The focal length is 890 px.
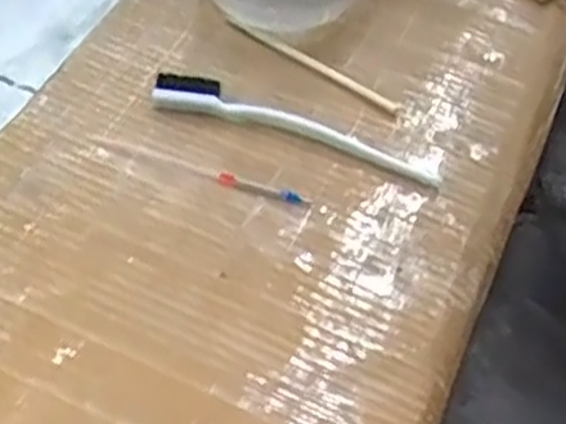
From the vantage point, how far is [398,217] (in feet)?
1.570

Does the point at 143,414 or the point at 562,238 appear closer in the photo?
the point at 143,414

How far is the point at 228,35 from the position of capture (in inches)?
22.09

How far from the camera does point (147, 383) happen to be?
0.411m

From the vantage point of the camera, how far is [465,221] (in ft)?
1.594

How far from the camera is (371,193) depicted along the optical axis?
489 millimetres

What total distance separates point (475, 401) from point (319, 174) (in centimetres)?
78.7

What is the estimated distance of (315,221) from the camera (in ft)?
1.551

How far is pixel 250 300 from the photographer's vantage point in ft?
1.463

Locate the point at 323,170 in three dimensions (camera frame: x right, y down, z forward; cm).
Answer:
(2.2, -2.3, 49.3)

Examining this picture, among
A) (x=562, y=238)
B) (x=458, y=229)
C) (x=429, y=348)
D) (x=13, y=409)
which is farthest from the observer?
(x=562, y=238)

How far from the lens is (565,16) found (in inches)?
24.37

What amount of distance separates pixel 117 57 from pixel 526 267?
2.894 feet

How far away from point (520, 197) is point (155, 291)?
0.218m

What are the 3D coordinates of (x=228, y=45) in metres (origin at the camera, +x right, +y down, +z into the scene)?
(-0.035, -0.105, 0.557)

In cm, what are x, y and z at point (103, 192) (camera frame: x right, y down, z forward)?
(-9.5, -1.1, 46.9)

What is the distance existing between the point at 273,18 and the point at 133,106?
0.366 feet

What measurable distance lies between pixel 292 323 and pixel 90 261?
105mm

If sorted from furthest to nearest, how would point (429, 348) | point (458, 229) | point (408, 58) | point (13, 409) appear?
point (408, 58), point (458, 229), point (429, 348), point (13, 409)

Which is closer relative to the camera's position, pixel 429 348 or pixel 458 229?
pixel 429 348

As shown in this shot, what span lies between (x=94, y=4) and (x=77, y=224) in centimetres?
21.7

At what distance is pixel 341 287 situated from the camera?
45.4 cm

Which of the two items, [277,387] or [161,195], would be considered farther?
[161,195]
